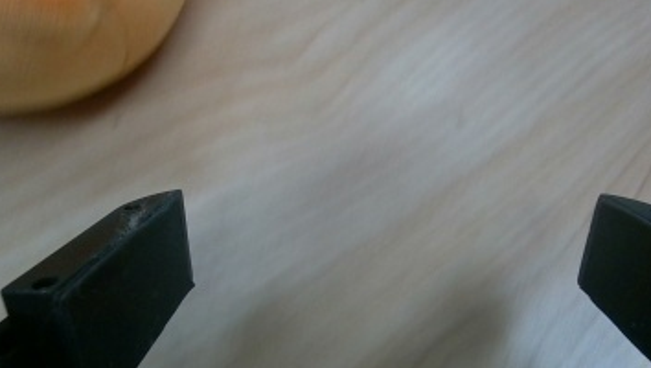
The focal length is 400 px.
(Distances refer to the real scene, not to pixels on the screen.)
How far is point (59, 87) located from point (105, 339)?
9.5cm

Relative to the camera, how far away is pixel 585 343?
109mm

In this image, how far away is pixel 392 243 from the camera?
0.124m

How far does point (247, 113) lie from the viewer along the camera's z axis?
14.7 centimetres

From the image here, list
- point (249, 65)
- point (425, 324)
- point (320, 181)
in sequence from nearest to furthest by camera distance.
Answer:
1. point (425, 324)
2. point (320, 181)
3. point (249, 65)

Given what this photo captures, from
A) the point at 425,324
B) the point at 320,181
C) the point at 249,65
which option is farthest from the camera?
the point at 249,65

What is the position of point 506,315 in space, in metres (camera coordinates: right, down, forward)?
(0.053, 0.039, 0.113)

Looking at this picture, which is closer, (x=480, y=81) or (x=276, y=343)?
(x=276, y=343)

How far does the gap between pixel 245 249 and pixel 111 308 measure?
6.2 centimetres

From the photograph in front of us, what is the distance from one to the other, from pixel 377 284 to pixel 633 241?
67 mm

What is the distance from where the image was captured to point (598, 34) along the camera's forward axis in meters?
0.153

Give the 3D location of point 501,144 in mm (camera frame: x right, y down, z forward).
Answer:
(61, -14, 136)

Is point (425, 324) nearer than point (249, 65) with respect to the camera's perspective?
Yes

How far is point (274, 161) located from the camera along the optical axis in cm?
13.8

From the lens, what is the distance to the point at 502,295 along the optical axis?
0.116 m

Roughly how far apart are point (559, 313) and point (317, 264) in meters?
0.074

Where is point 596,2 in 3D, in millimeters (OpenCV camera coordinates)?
(112, -75, 160)

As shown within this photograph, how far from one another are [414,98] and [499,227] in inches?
2.16

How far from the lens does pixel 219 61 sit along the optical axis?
0.517ft

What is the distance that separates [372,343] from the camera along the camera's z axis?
11.3 cm

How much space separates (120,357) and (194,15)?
14.2 cm

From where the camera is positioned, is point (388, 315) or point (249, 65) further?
point (249, 65)

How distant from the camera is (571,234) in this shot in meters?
0.122
